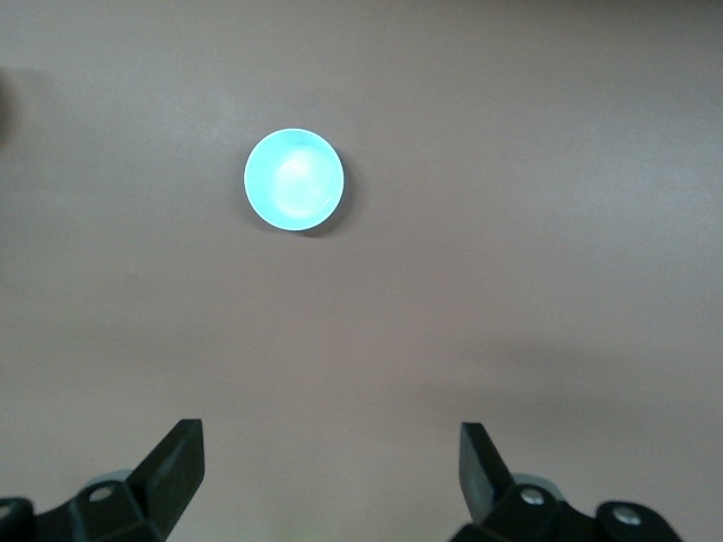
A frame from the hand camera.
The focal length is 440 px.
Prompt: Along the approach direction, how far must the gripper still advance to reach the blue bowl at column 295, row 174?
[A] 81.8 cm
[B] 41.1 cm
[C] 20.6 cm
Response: B

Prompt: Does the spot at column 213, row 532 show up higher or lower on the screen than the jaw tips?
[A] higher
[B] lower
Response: B

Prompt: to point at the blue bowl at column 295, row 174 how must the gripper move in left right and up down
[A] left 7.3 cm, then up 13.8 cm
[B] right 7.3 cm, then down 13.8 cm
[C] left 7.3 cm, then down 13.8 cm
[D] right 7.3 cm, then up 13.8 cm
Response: A

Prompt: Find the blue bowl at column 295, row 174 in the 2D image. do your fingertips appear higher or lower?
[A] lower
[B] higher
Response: A

